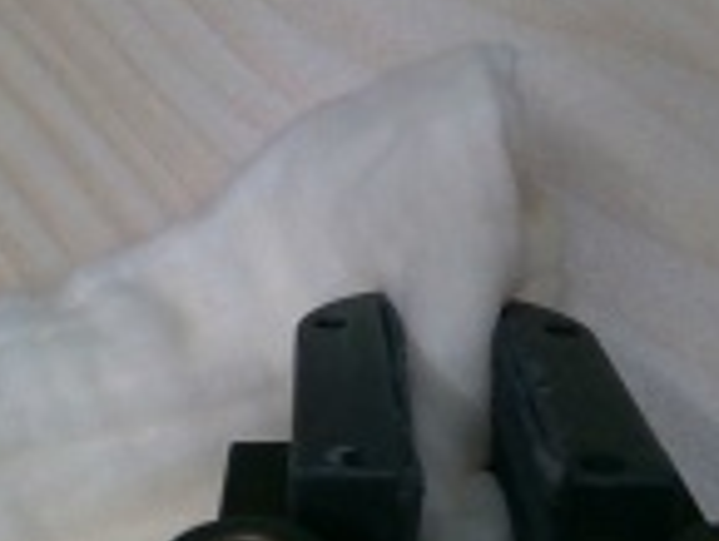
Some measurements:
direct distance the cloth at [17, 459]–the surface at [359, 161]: 0.04 m
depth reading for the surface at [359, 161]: 0.10 m
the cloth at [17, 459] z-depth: 0.09 m
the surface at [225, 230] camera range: 0.10 m
